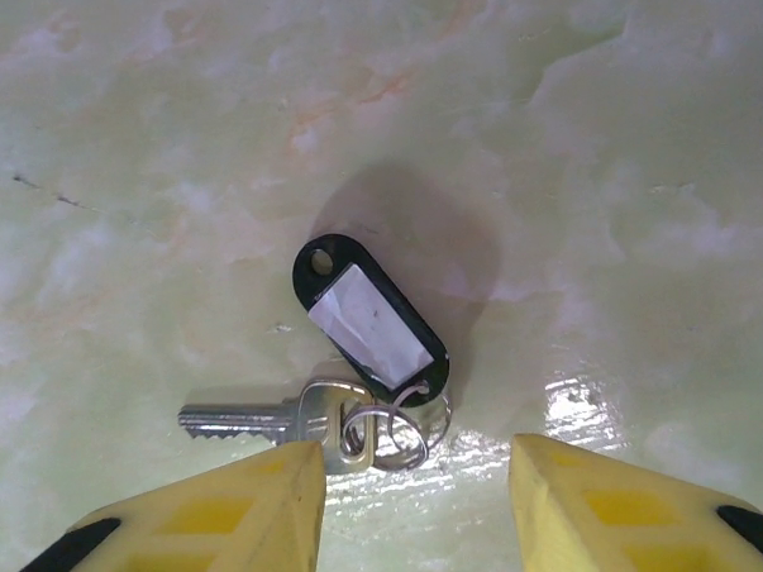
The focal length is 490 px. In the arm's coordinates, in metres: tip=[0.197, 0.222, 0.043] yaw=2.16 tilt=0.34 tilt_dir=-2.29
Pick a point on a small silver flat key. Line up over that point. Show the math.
Small silver flat key: at (253, 416)
Going straight down, the gripper lands at: (427, 402)
Gap right in the picture ≈ -0.046 m
Gap up in the picture ≈ -0.006 m
Picture right, in the arm's axes = (cos(yaw), sin(yaw)) = (cos(2.16), sin(2.16)) = (-0.556, 0.831)
Picture up, in the arm's axes = (-sin(yaw), cos(yaw)) = (-0.831, -0.556)
Move = gap right * picture right + gap up * picture up = -0.046 * (-0.556, 0.831) + (-0.006) * (-0.831, -0.556) = (0.031, -0.035) m
Goal = tip + move = (0.197, 0.222) + (0.031, -0.035) = (0.228, 0.187) m
Distance to move = sqrt(0.031^2 + (-0.035)^2) = 0.047 m
Already lined up (within 0.02 m)? 0.047 >= 0.02, so no
